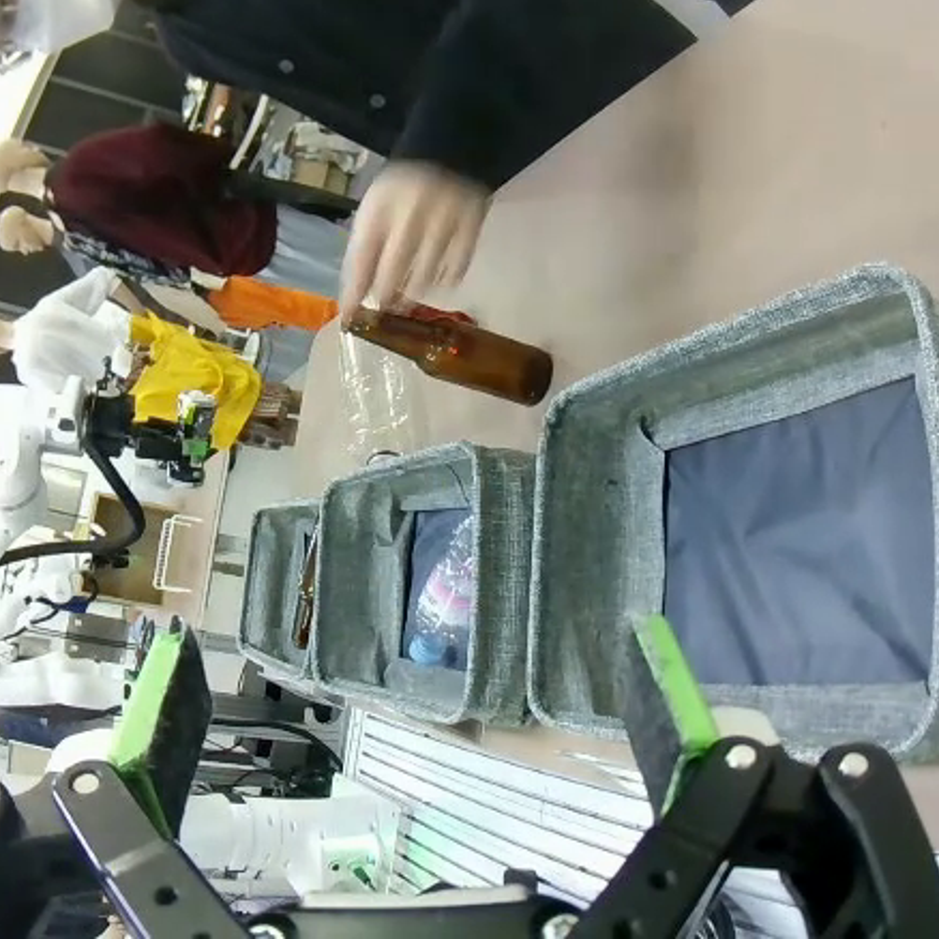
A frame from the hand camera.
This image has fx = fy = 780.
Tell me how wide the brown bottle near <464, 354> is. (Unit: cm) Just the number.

5.0

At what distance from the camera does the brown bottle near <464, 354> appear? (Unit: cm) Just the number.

66.3

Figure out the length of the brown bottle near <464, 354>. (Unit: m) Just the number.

0.186

